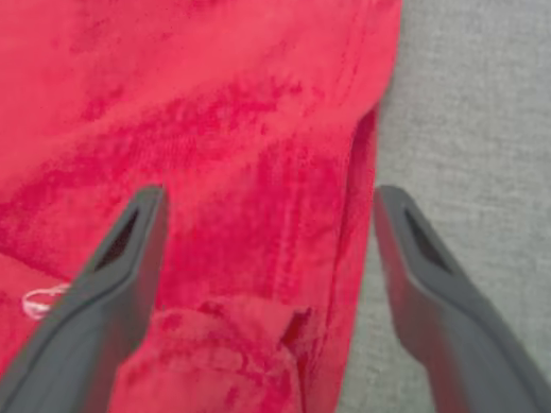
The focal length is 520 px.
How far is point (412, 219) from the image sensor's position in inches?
3.76

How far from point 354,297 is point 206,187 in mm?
54

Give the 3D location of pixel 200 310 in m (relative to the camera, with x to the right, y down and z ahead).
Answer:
(-0.020, 0.027, 0.140)

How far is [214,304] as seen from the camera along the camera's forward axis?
0.141 metres

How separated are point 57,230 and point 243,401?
0.076 meters

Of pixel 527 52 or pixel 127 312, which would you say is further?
pixel 527 52

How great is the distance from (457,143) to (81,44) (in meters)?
0.138

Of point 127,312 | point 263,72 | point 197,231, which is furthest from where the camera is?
point 263,72

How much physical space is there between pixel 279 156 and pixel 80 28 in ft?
0.319

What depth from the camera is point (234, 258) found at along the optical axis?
0.148 metres

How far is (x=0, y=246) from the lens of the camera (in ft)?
0.510

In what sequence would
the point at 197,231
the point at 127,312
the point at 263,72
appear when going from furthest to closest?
the point at 263,72
the point at 197,231
the point at 127,312

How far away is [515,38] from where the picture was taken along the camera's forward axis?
0.622ft

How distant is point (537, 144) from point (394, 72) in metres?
0.053

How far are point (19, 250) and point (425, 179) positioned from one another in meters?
0.125

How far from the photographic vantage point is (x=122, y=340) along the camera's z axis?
81mm

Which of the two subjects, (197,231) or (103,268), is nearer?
(103,268)

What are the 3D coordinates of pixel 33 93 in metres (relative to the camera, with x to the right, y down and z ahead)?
(-0.088, -0.041, 0.184)

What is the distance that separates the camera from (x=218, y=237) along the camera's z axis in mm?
150

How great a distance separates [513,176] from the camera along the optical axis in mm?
161

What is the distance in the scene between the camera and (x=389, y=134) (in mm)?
171

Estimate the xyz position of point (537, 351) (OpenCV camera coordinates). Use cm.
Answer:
(6.8, 3.7, 13.7)
